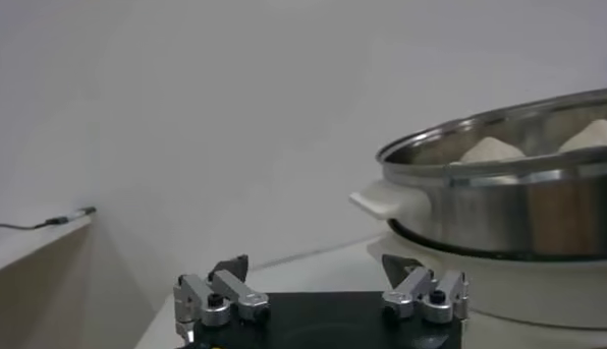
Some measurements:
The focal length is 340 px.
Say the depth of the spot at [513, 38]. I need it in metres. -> about 0.652 metres
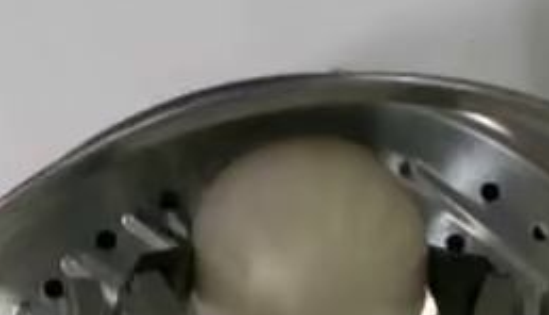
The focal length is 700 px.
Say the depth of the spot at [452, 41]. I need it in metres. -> about 0.403 metres
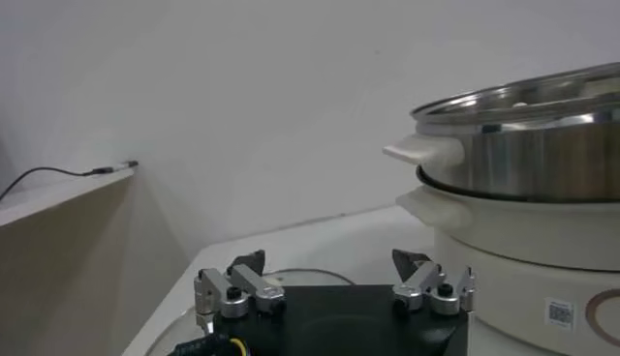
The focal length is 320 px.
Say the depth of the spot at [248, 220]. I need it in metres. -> about 0.713 metres
